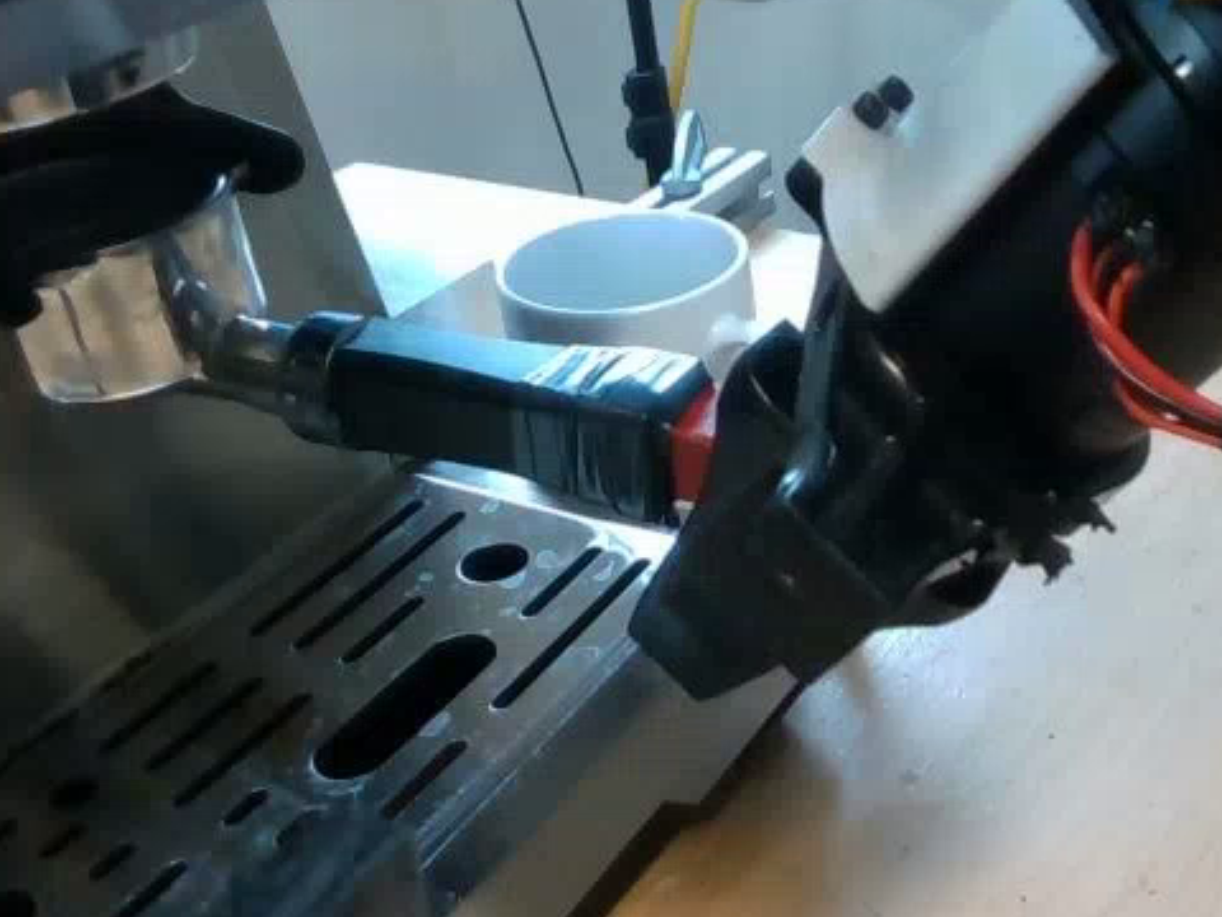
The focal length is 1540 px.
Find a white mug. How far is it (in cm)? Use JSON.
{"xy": [625, 281], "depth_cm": 52.7}
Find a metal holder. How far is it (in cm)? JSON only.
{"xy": [128, 306], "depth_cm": 29.1}
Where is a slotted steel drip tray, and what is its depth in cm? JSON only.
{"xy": [294, 689], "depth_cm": 38.2}
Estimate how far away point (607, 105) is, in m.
1.36
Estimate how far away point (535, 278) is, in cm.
50.7
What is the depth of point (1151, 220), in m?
0.22
